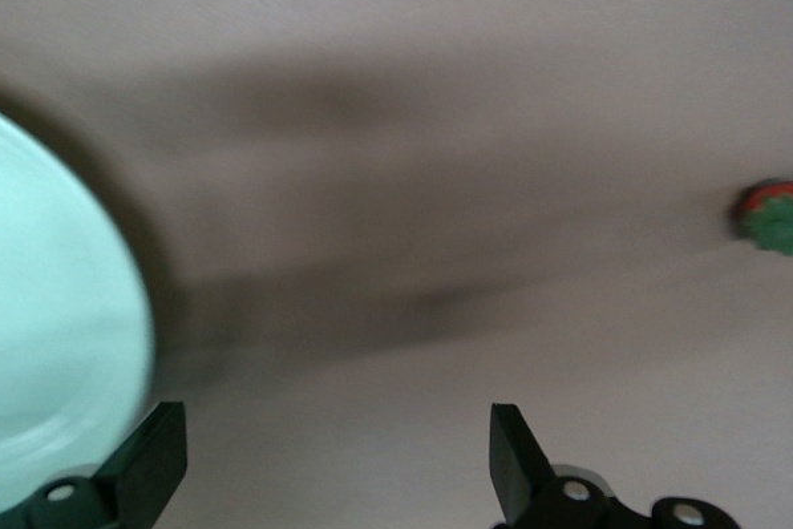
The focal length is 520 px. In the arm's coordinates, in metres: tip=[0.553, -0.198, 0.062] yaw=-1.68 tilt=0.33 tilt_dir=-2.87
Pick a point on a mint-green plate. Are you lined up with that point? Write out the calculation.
Mint-green plate: pixel (47, 327)
Going straight down, the gripper lands at: (328, 302)
Gap right in the image ≈ -0.114 m
Gap up in the image ≈ 0.003 m
Image right, in the arm's axes = (cos(yaw), sin(yaw)) = (cos(-1.68), sin(-1.68)) = (-0.109, -0.994)
Image up, in the arm's axes = (-sin(yaw), cos(yaw)) = (0.994, -0.109)
Move = gap right × image right + gap up × image up = -0.114 × (-0.109, -0.994) + 0.003 × (0.994, -0.109) = (0.015, 0.113) m
New position = tip + move = (0.553, -0.198) + (0.015, 0.113) = (0.568, -0.085) m
Length of the move = √(0.015² + 0.113²) = 0.114 m
Lined up (within 0.02 m)? 0.114 ≥ 0.02, so no
